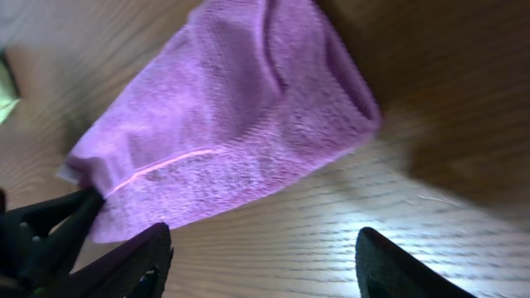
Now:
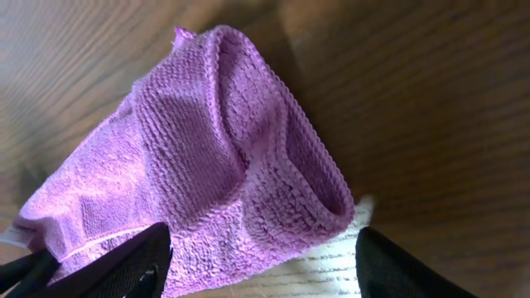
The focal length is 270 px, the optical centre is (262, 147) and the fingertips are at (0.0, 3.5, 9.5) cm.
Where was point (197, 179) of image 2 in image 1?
[243, 97]
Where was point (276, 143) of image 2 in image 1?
[316, 59]
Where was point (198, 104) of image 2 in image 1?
[245, 33]
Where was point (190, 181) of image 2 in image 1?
[237, 98]
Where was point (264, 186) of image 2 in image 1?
[304, 97]
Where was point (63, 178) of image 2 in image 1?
[116, 112]
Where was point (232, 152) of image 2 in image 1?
[272, 77]
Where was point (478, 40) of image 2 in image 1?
out of view
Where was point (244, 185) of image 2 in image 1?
[283, 102]
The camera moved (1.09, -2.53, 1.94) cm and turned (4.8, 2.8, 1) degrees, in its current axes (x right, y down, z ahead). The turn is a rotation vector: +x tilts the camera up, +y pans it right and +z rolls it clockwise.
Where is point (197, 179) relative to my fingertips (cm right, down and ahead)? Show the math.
Same point in image 1: (243, 97)
Lens distortion: small
With the camera's turn undone = (243, 97) rotated by (-4.8, -2.8, -1) degrees = (229, 120)
Disparity in y = 120 - 179 = -59 px
Pixels from centre = 120 - 147 = -27 px
Depth = (focal length * move down - pixels from centre * move ahead) / disparity = (270 * (-2.53) - (-27) * 1.94) / (-59) = (-683.1 - (-52.38)) / (-59) = -630.72 / (-59) = 10.7 cm
Right of the camera = (x - centre x) * depth / focal length = (197 - 262) * 10.7 / 270 = -2.6 cm
Down from the camera = (y - centre y) * depth / focal length = (179 - 147) * 10.7 / 270 = 1.3 cm
From the fingertips = (right, down, depth) - fingertips = (-2.6, 1.3, 10.7) - (0.0, 3.5, 9.5) = (-2.6, -2.2, 1.2) cm
Between the fingers? no
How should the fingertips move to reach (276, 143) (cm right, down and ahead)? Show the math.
Same point in image 1: (316, 59)
Lens distortion: small
With the camera's turn undone = (316, 59) rotated by (-4.8, -2.8, -1) degrees = (300, 83)
Disparity in y = 83 - 143 = -60 px
Pixels from centre = 83 - 147 = -64 px
Depth = (focal length * move down - pixels from centre * move ahead) / disparity = (270 * (-2.53) - (-64) * 1.94) / (-60) = (-683.1 - (-124.16)) / (-60) = -558.94 / (-60) = 9.3 cm
Right of the camera = (x - centre x) * depth / focal length = (276 - 262) * 9.3 / 270 = 0.5 cm
Down from the camera = (y - centre y) * depth / focal length = (143 - 147) * 9.3 / 270 = -0.1 cm
From the fingertips = (right, down, depth) - fingertips = (0.5, -0.1, 9.3) - (0.0, 3.5, 9.5) = (0.5, -3.6, -0.2) cm
Between the fingers? no
